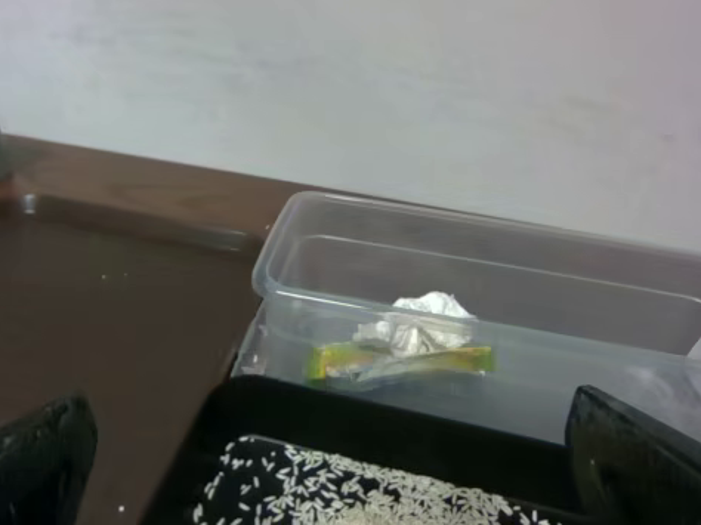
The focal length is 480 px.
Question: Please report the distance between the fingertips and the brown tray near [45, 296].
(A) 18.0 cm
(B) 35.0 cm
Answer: B

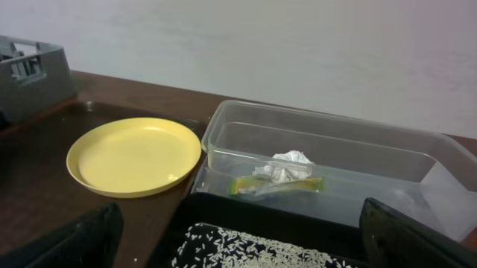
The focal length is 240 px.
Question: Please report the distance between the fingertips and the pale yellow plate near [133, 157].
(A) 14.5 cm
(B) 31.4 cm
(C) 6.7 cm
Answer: B

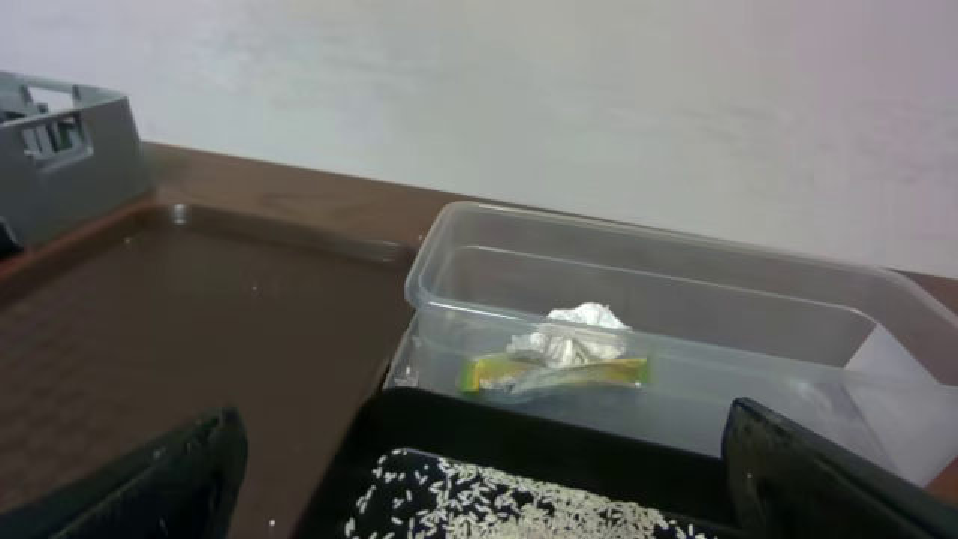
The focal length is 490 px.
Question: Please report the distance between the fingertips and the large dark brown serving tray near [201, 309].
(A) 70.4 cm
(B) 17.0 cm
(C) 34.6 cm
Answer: C

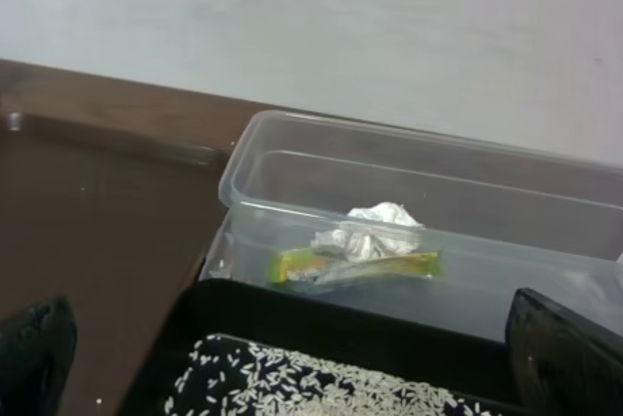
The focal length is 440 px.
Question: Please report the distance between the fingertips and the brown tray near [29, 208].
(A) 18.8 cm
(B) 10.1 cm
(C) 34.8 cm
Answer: C

